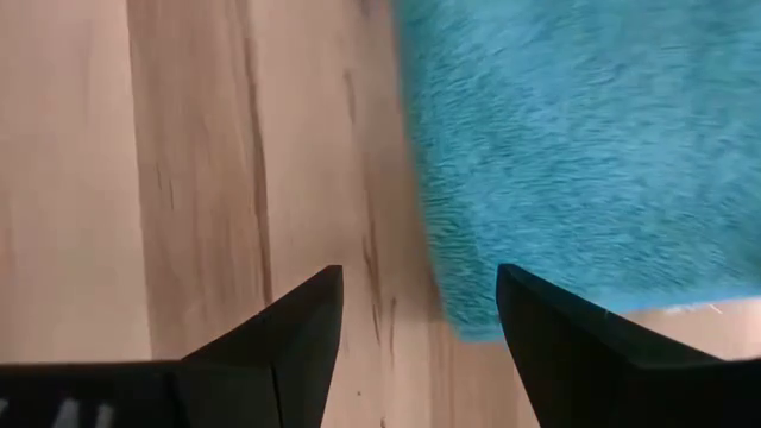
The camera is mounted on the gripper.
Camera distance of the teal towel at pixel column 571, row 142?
5 inches
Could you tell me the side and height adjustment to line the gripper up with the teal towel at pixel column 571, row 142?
right 2 inches / up 1 inch
